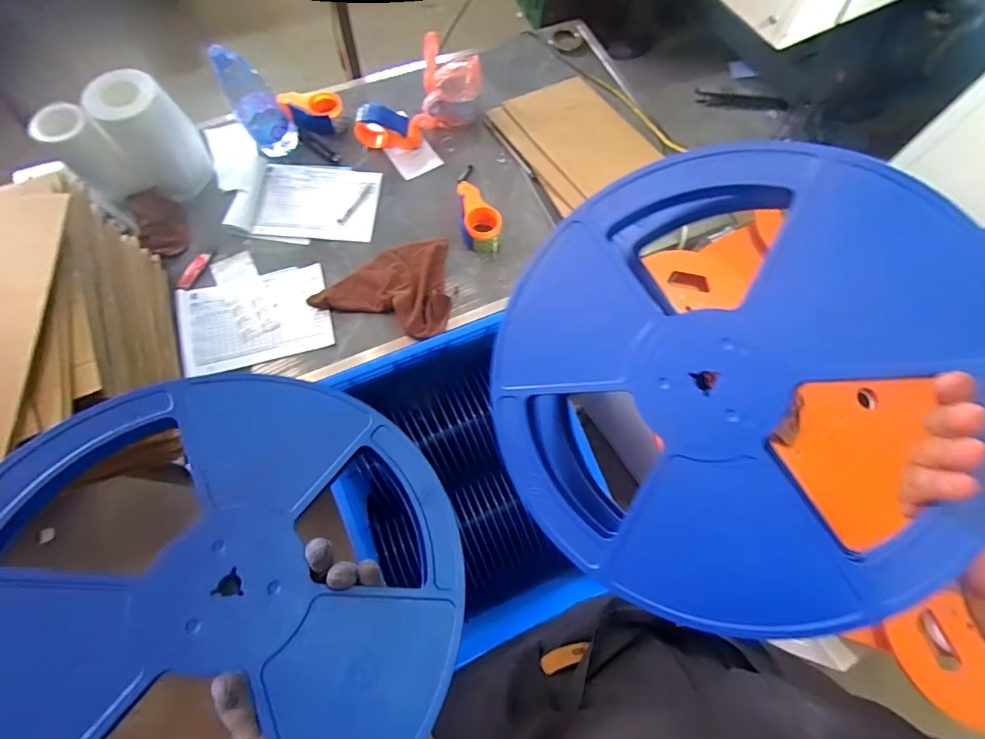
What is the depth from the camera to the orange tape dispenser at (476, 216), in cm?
101.9
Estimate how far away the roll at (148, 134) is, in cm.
93.7
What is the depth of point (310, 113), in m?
1.080
